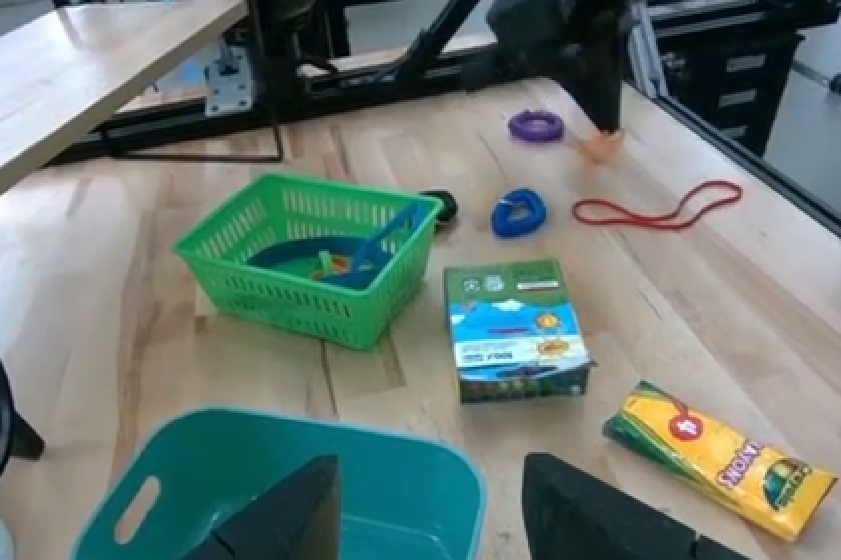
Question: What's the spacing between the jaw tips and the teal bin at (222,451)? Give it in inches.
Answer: roughly 8.6 inches

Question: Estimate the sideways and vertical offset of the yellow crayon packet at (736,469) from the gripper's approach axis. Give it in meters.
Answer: It's 0.153 meters right and 0.089 meters down.

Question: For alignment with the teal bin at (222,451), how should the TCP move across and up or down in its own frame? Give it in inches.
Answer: The gripper should go 3.3 inches left and 3.5 inches down.

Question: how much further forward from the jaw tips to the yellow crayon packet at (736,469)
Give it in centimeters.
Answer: Something like 16.2 centimeters.

